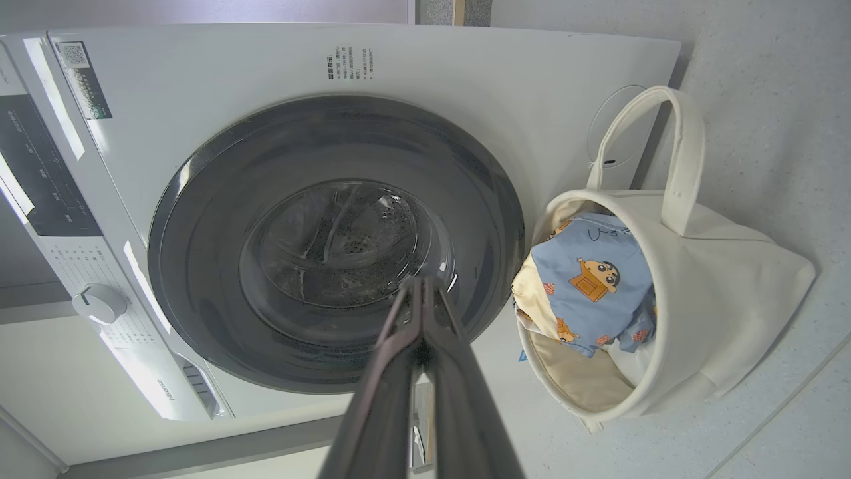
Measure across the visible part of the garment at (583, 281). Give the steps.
Real size ≈ 17.0 cm
Edges: (551, 238), (634, 348)
Size in pixels = sqrt((634 - 551)^2 + (348 - 238)^2) = 138 px
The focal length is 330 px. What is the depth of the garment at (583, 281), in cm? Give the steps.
Depth = focal length * real size / size in pixels = 330 * 17.0 / 138 = 40.7 cm
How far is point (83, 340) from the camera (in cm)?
113.1
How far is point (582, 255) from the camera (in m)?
0.395
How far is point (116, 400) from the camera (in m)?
1.313
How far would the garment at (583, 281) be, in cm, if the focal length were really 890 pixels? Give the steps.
Depth = focal length * real size / size in pixels = 890 * 17.0 / 138 = 109.6 cm
